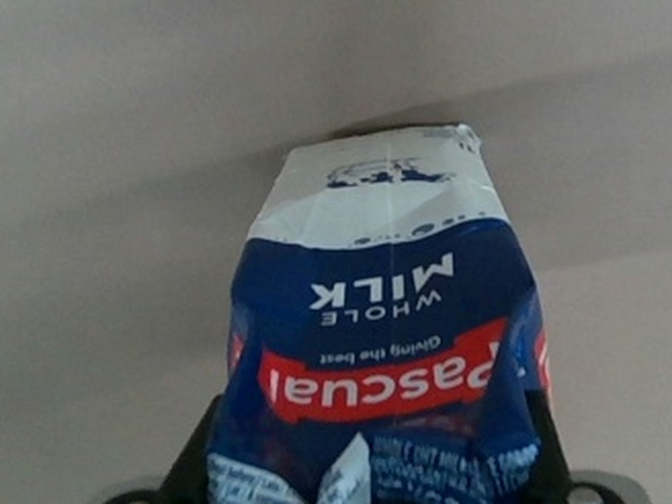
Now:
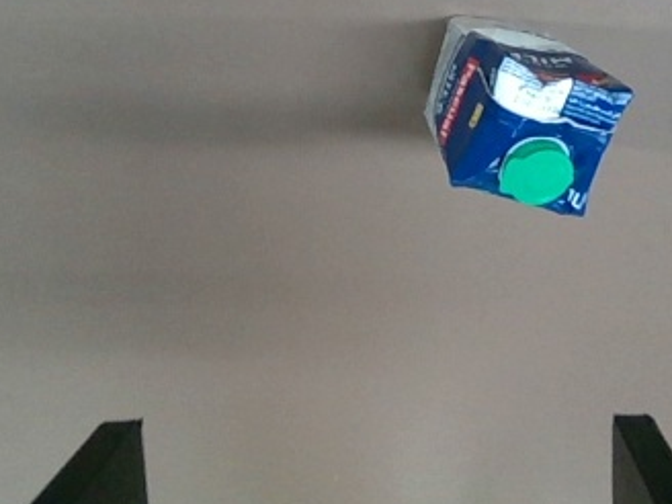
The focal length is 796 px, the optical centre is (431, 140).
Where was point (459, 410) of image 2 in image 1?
out of view
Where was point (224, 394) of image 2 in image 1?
out of view
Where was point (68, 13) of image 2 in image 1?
out of view
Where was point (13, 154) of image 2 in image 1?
out of view
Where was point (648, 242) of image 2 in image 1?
out of view
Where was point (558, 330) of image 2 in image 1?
out of view
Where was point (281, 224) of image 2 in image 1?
out of view
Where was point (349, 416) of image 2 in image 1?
out of view
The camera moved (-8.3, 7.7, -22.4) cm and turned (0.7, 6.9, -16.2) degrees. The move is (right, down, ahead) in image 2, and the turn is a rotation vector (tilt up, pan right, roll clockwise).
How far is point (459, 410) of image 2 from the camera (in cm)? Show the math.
Match in image 1: out of view, so can't triangulate
Depth ≈ 63.9 cm
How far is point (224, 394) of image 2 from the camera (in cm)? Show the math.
Match in image 1: out of view, so can't triangulate
Depth ≈ 63.1 cm
